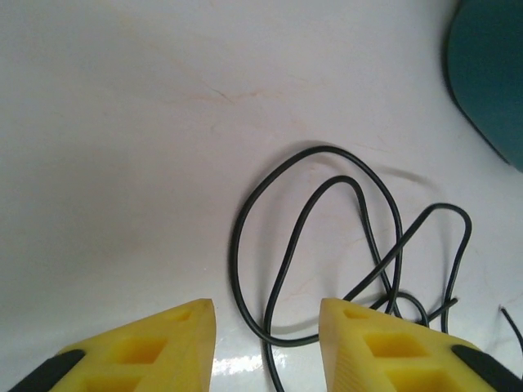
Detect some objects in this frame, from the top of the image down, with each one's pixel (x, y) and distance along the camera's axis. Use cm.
1. dark teal object: [485, 50]; 16.1 cm
2. black cable: [387, 269]; 17.4 cm

